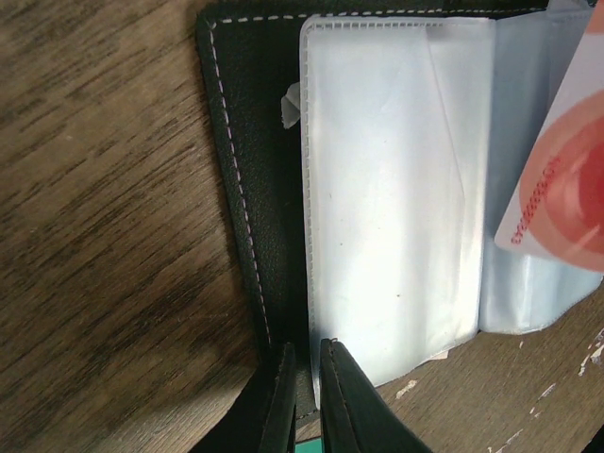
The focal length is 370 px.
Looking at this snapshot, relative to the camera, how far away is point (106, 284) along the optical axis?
2.95 inches

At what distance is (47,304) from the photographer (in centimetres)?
7.1

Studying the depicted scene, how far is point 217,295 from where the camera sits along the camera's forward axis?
0.086 meters

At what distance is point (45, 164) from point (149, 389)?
53mm

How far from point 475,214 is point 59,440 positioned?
11.8cm

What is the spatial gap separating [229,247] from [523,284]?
0.091 meters

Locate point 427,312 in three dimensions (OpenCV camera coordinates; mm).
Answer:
(36, 25, 110)

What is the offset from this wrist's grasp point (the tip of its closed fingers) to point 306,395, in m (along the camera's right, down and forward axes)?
(0.000, 0.013, 0.010)

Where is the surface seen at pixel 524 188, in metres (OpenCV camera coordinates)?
(0.059, -0.011, 0.099)

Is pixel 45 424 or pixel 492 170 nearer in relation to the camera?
pixel 45 424

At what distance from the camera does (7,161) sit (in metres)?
0.063

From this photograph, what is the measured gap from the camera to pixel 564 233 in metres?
0.100

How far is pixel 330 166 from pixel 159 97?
0.037m

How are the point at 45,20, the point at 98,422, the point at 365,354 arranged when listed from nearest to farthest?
the point at 45,20, the point at 98,422, the point at 365,354

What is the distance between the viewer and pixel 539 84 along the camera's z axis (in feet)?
0.321

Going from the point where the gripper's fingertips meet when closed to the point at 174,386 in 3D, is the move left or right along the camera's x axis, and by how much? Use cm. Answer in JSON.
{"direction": "left", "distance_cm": 3.2}

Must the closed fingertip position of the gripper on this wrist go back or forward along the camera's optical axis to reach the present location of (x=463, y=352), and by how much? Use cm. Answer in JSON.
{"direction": "forward", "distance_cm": 4.1}

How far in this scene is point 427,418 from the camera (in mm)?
136

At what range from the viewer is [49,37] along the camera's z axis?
61 millimetres

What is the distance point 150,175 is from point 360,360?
72 millimetres

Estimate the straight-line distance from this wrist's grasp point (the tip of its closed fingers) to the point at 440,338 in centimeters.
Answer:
4.8

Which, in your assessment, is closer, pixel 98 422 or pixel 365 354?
pixel 98 422

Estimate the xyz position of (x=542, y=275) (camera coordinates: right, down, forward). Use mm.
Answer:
(75, 14, 116)

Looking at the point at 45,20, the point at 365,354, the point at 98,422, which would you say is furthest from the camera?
the point at 365,354

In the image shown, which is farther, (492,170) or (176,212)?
(492,170)

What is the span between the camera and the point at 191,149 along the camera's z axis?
0.076 m
